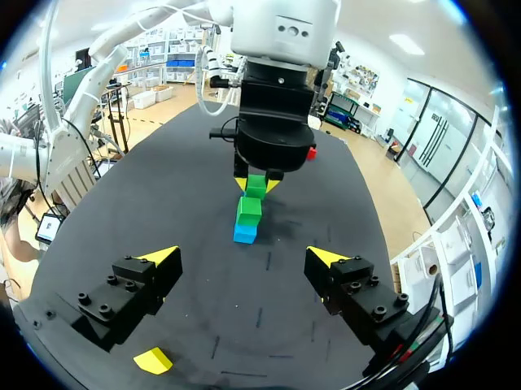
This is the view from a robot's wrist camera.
Query: How wide is the green cube near 250,207 from the gripper's point of view? Give it in mm. Format: JSON
Result: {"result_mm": 32}
Query: If you stretched a string from the blue cube near 245,235 straight to the green cube near 250,207, how long would it be? Give it in mm. Format: JSON
Result: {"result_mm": 43}
Query: I want to know how far the blue cube near 245,235 is from the camera. Give it in mm. Format: JSON
Result: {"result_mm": 244}
